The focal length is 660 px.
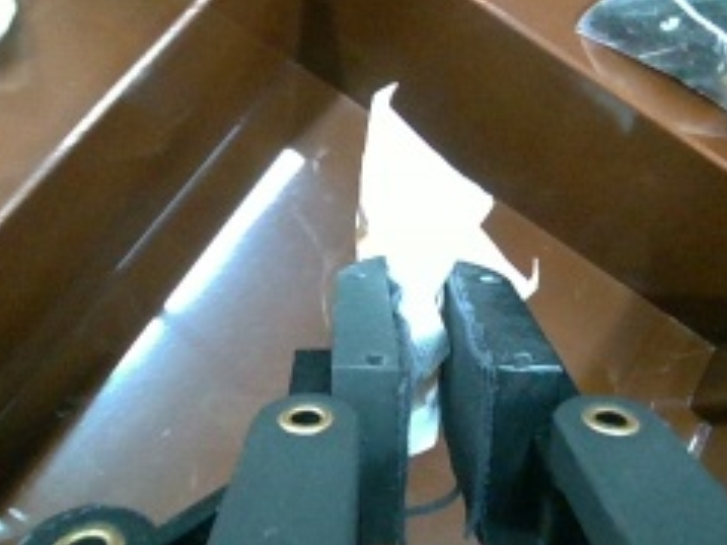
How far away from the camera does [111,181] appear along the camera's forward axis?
0.356 ft

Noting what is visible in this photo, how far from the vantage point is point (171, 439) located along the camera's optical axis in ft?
0.42

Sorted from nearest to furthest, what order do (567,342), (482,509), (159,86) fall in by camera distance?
(482,509), (159,86), (567,342)

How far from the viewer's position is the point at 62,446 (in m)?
0.13

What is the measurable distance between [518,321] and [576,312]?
0.221 feet

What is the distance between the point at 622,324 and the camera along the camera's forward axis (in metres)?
0.15

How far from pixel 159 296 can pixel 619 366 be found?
3.92 inches

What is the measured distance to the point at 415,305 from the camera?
9.9 cm

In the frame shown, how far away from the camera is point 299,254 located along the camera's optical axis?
0.14 m

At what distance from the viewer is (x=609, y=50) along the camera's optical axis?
166 millimetres

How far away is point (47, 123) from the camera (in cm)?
14.2

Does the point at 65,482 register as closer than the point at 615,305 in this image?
Yes

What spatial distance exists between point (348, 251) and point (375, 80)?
37 millimetres

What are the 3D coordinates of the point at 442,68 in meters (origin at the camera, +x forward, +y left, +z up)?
(0.126, -0.015, 0.039)

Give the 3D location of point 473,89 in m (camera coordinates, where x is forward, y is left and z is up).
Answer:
(0.125, -0.021, 0.034)

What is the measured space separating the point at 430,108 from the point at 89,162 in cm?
7.0

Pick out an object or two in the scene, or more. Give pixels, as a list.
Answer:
- white sachet (406, 202)

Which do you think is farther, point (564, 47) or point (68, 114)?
point (564, 47)
